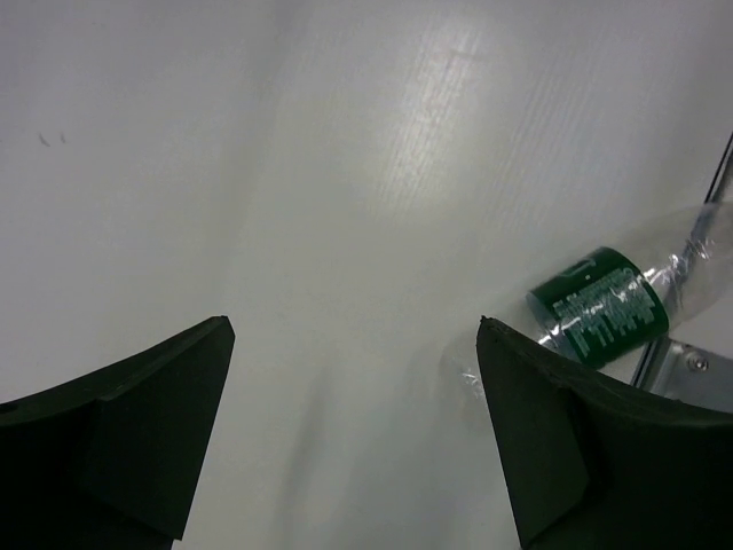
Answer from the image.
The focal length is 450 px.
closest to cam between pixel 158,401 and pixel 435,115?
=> It looks like pixel 158,401 is nearer.
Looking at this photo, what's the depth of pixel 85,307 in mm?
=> Roughly 356 millimeters.
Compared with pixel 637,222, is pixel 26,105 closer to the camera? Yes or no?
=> no
